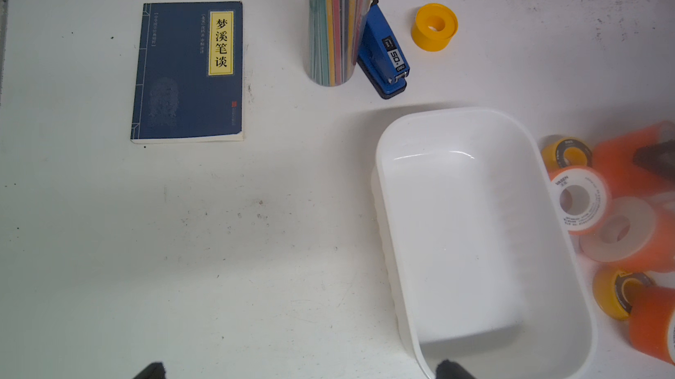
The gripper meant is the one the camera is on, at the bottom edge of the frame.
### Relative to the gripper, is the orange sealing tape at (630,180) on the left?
no

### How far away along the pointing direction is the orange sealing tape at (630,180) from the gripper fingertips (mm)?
218

